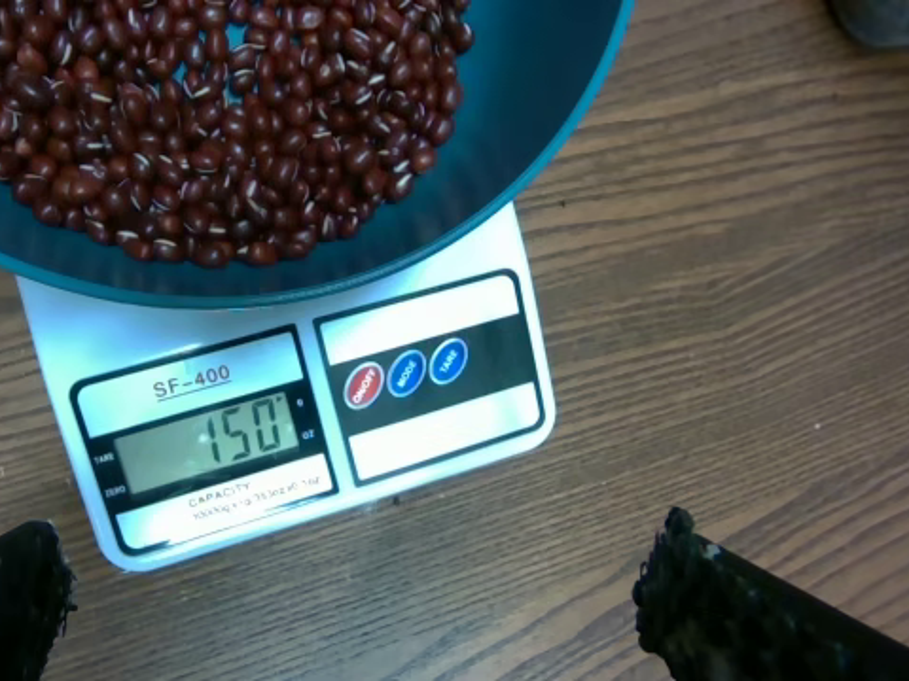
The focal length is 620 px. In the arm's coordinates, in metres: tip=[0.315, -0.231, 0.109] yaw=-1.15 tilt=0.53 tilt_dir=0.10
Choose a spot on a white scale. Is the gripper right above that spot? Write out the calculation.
White scale: pixel (254, 419)
Where the gripper would land: (307, 464)
Gap right in the picture: about -0.017 m
Gap up in the picture: about 0.014 m
Picture right, in the arm's axes = (cos(yaw), sin(yaw)) = (cos(-1.15), sin(-1.15)) = (0.408, -0.913)
Picture up, in the arm's axes = (-sin(yaw), cos(yaw)) = (0.913, 0.408)
Move = gap right * picture right + gap up * picture up = -0.017 * (0.408, -0.913) + 0.014 * (0.913, 0.408) = (0.006, 0.021) m
New position = tip + move = (0.315, -0.231) + (0.006, 0.021) = (0.321, -0.210) m
Distance to move = sqrt(0.006^2 + 0.021^2) = 0.022 m
Lined up (within 0.02 m)? 0.022 >= 0.02, so no
